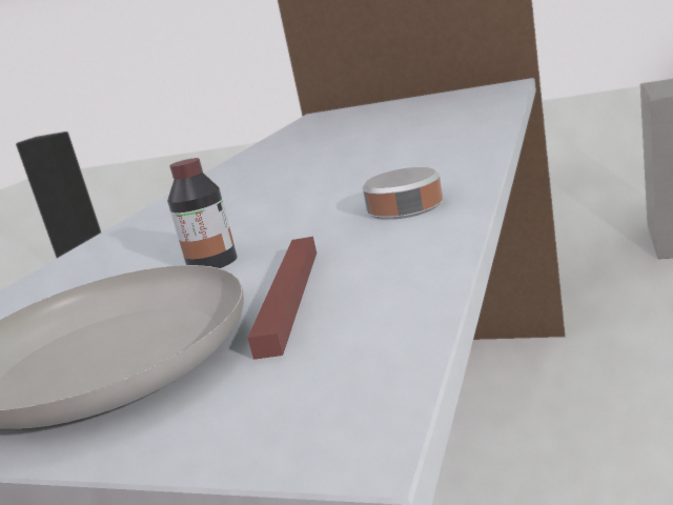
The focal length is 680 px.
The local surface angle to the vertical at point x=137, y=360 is 90 degrees.
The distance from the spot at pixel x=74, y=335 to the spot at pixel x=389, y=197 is 33.3 cm.
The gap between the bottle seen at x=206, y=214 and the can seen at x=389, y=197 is 14.9 cm.
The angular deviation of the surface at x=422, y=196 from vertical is 0 degrees.
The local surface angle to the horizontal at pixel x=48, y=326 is 35 degrees.
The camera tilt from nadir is 71 degrees.
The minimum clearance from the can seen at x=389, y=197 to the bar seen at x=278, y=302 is 9.4 cm.
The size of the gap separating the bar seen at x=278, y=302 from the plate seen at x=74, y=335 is 1.2 cm.
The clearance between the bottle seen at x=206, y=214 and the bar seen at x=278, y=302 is 6.9 cm.
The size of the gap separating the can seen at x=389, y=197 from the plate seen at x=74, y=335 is 20.9 cm.
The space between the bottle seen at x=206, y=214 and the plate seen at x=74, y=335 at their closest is 6.0 cm.
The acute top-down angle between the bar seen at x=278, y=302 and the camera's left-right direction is 85 degrees.
